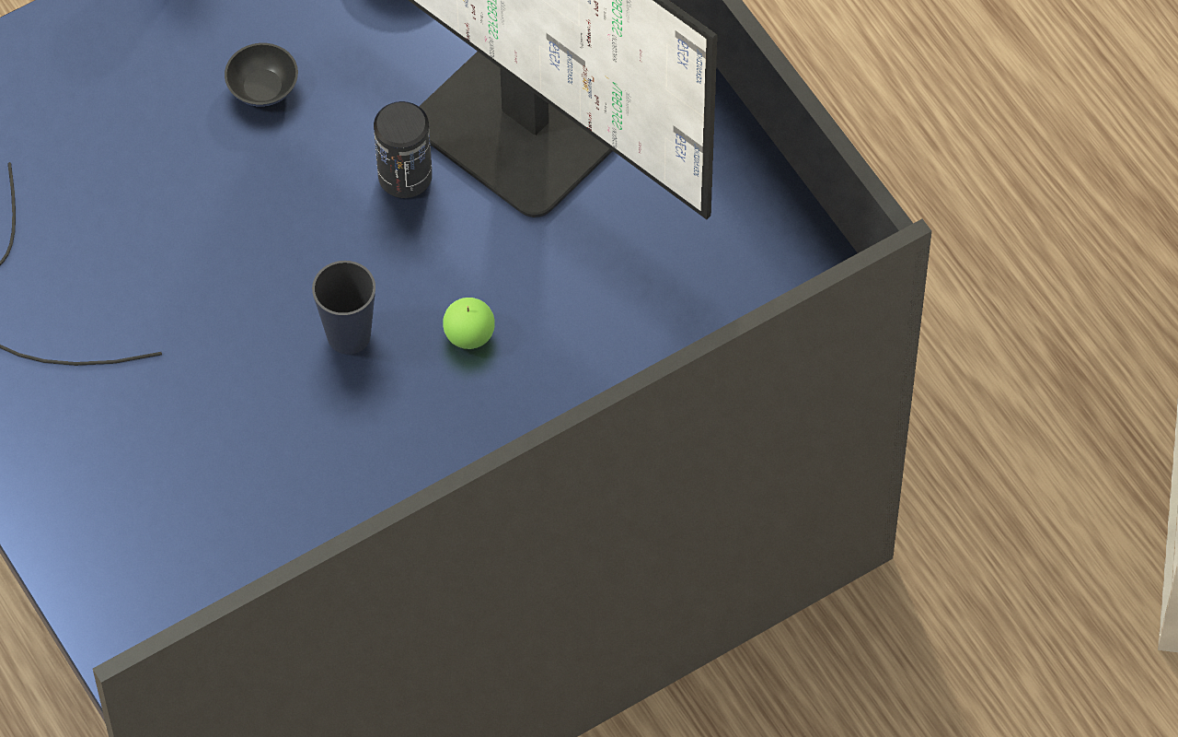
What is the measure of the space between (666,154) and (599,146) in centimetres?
25.1

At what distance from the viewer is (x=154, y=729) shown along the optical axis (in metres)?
4.990

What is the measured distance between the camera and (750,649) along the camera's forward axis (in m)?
5.762

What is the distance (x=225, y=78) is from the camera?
5403 millimetres

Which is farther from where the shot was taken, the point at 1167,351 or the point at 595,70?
the point at 1167,351

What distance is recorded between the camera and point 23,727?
224.93 inches

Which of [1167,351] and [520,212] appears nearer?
[520,212]

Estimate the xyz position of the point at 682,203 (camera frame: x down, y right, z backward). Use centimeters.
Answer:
(-20.1, 11.3, -534.6)

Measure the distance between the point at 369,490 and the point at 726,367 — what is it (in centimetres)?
44.6

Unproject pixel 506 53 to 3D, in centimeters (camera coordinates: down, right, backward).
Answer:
(-37.5, -9.8, -525.3)

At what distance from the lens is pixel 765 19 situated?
6.253 metres

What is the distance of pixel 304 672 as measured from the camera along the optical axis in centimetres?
509.4

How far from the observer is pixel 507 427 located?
5193 mm

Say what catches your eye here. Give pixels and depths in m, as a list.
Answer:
- bowl (260, 74): 5.437 m
- monitor (576, 96): 5.199 m

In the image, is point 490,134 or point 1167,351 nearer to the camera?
point 490,134

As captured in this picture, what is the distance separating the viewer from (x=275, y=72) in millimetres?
5438

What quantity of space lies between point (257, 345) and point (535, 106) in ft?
1.465

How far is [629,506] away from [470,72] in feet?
1.956
